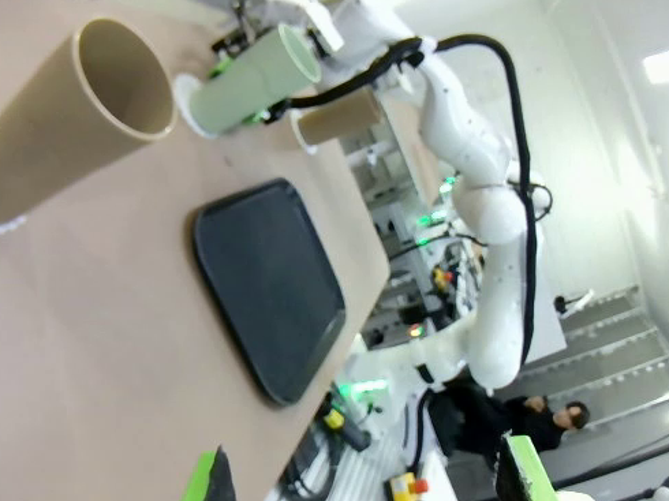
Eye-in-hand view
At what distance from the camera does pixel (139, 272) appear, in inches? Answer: approximately 17.4in
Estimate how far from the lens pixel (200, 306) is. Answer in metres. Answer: approximately 0.507m
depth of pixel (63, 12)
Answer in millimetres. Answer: approximately 435mm
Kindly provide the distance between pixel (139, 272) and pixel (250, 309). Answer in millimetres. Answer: approximately 177mm
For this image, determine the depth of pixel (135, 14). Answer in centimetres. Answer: approximately 56.8cm
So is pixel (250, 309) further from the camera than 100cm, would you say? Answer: no
